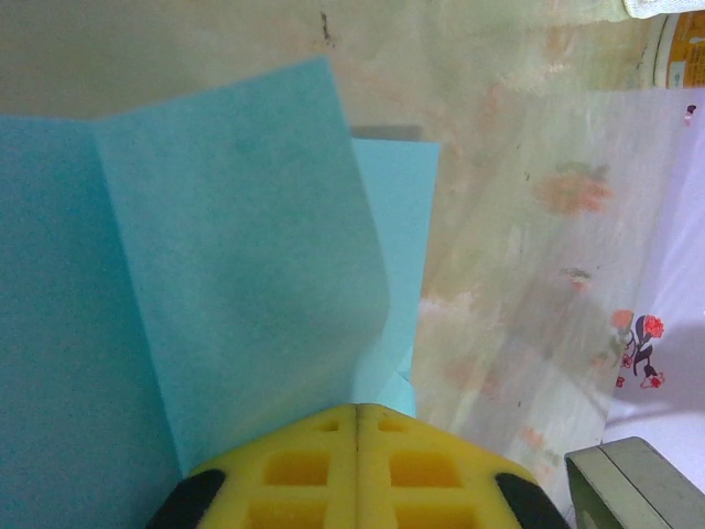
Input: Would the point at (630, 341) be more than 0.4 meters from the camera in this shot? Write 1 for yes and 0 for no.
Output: 1
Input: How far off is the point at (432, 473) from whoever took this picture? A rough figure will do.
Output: Close to 0.07 meters.
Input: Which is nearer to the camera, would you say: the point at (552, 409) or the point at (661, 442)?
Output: I'd say the point at (552, 409).
